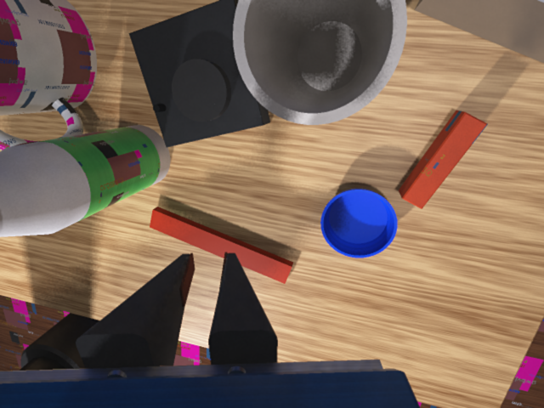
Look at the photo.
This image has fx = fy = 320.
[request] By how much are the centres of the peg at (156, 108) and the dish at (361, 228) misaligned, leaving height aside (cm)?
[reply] 15.7 cm
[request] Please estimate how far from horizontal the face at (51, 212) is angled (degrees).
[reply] 69°
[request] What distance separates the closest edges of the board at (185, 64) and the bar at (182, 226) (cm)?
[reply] 6.0 cm
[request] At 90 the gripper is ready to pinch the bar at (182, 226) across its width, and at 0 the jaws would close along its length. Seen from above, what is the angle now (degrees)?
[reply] 18°
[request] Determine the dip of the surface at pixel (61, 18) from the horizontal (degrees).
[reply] 90°
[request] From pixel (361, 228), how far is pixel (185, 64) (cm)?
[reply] 16.2 cm
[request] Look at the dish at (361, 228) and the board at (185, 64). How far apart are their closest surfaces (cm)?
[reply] 6.7 cm
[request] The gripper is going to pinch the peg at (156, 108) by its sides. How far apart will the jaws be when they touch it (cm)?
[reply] 0.5 cm
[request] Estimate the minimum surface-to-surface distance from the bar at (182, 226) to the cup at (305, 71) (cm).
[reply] 12.5 cm
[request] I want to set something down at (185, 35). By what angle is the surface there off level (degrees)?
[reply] 0°
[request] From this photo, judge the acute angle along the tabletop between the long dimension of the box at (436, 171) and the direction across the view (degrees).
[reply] 64°
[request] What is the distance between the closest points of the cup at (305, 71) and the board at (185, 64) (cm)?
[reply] 2.2 cm
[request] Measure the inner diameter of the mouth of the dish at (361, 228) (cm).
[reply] 4.7 cm
